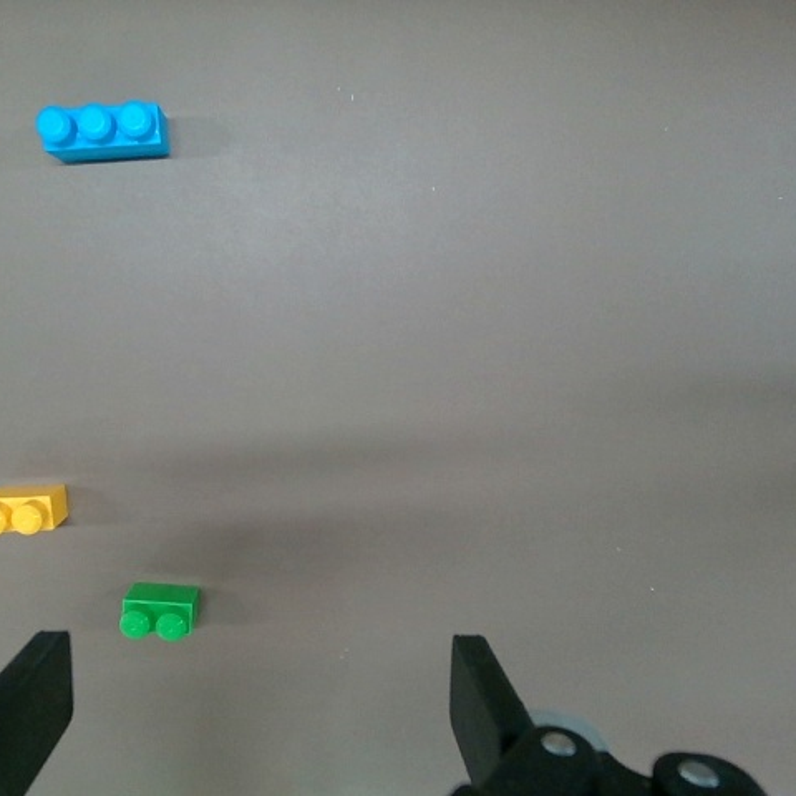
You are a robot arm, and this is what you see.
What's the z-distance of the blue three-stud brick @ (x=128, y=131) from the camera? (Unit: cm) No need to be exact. 51 centimeters
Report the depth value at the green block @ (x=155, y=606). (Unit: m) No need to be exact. 0.57 meters
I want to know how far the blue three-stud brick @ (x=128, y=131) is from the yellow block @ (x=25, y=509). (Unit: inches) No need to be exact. 13 inches
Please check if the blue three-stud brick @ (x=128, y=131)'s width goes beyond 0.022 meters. Yep
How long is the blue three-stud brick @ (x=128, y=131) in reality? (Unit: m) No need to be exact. 0.10 meters
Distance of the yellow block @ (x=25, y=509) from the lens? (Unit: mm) 548 millimeters
